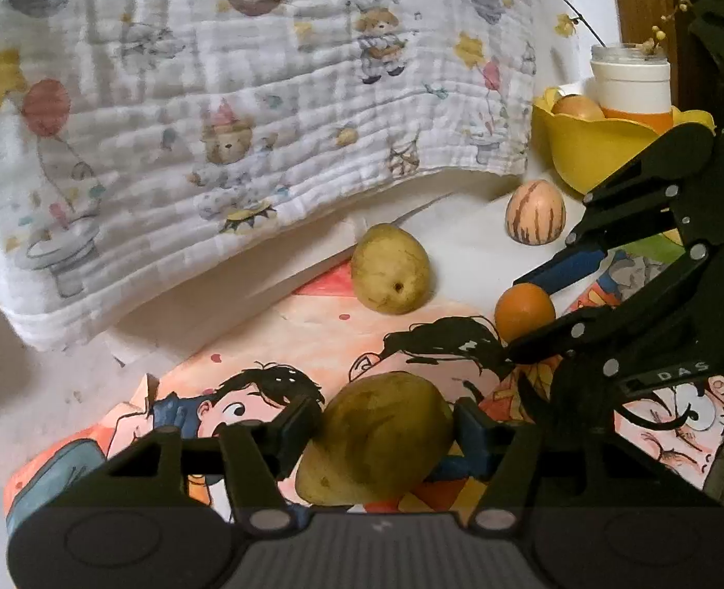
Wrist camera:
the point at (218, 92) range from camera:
173 mm
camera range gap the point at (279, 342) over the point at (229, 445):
165 mm
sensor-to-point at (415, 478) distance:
129 mm
